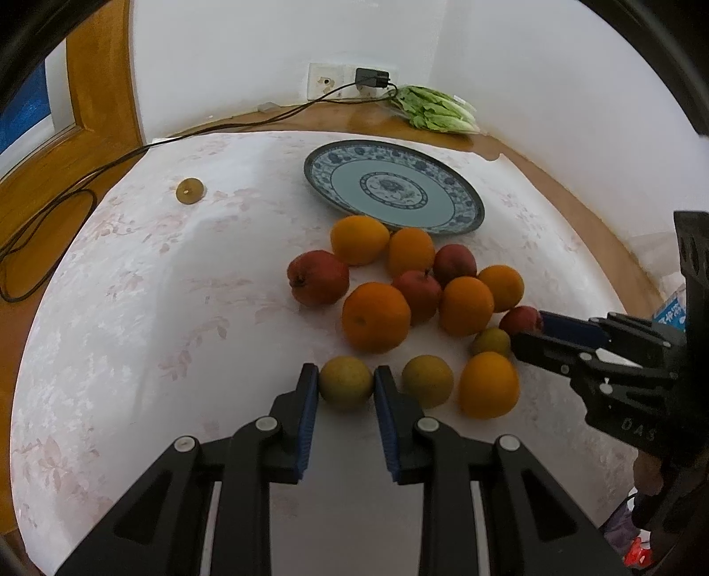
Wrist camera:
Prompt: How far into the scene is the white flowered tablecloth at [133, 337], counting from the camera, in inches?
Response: About 4.9 inches.

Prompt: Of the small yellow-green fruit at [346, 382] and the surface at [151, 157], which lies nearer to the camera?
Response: The small yellow-green fruit at [346, 382].

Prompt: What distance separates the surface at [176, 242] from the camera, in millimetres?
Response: About 172 millimetres.

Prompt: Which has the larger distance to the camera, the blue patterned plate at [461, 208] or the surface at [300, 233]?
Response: The blue patterned plate at [461, 208].

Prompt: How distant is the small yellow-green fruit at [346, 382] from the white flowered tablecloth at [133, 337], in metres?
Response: About 0.126 metres.

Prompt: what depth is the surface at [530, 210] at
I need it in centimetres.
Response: About 28.1 centimetres.

